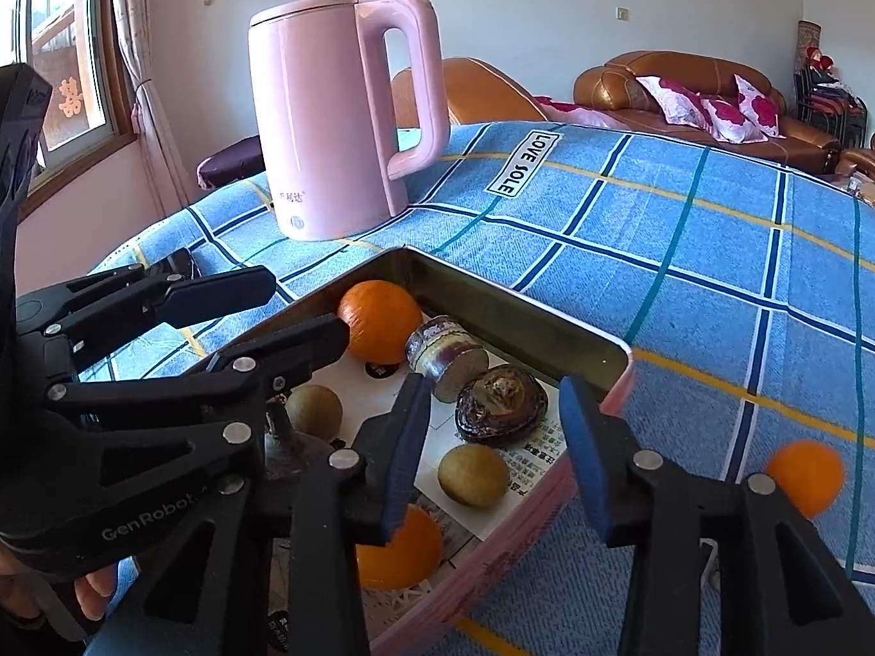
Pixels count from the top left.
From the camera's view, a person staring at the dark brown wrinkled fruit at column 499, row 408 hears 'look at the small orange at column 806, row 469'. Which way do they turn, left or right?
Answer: right
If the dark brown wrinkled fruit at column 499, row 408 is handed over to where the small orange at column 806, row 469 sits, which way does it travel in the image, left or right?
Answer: right
